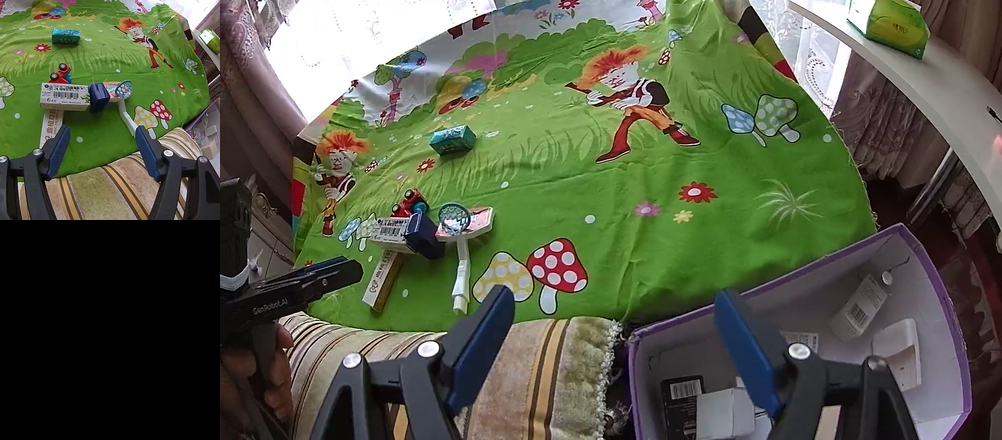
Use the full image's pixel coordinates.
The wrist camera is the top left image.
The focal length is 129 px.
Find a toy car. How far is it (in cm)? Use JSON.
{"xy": [61, 73], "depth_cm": 20.8}
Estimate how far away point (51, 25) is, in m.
0.332
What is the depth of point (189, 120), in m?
0.282
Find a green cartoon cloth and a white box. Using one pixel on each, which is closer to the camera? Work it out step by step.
Green cartoon cloth: pixel (104, 58), depth ~ 30.2 cm
White box: pixel (65, 96), depth ~ 17.9 cm
Comparison: 17.9 < 30.2
Closer to the camera: white box
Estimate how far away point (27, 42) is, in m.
0.269
